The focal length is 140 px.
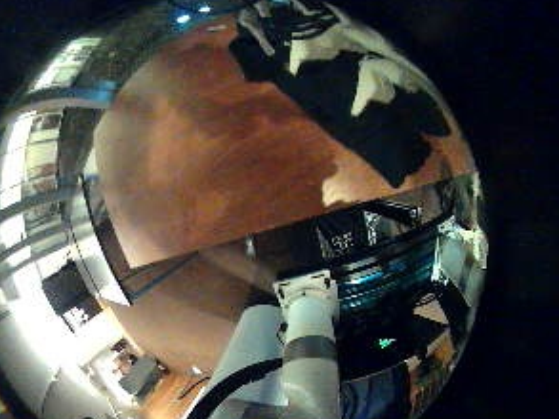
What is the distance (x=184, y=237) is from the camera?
25.2 cm

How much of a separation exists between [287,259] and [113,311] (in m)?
5.762

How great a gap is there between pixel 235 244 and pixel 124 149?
91.2 cm

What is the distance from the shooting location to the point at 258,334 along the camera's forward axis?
68.5 cm

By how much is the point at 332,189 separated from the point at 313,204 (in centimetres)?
3.8

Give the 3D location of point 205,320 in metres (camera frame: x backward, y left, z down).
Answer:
(-1.179, 0.800, 1.308)

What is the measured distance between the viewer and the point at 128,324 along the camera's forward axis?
156.7cm

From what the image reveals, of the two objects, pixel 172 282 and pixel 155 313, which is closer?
pixel 172 282

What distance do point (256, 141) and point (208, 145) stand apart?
85mm

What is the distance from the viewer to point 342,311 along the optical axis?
30.6 centimetres

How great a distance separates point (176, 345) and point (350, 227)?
3.309 m

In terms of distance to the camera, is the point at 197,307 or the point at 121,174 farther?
the point at 197,307

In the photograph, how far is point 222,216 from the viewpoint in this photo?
0.793ft

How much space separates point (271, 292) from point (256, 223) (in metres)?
1.033

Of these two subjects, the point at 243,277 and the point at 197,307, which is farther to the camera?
the point at 197,307

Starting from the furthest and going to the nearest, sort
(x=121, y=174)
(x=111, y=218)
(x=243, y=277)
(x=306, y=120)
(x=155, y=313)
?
(x=155, y=313)
(x=243, y=277)
(x=111, y=218)
(x=121, y=174)
(x=306, y=120)

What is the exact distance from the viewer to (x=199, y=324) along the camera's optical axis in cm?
120.9

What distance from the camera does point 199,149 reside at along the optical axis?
0.748ft

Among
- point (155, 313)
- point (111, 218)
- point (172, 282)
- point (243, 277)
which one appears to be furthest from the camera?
point (155, 313)

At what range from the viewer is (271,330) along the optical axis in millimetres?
739

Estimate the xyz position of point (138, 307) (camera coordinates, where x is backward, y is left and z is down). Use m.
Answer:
(-1.333, 2.515, 1.767)

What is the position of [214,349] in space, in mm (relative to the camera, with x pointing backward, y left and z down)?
(-1287, 796, 2039)

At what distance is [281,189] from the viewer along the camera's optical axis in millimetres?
231
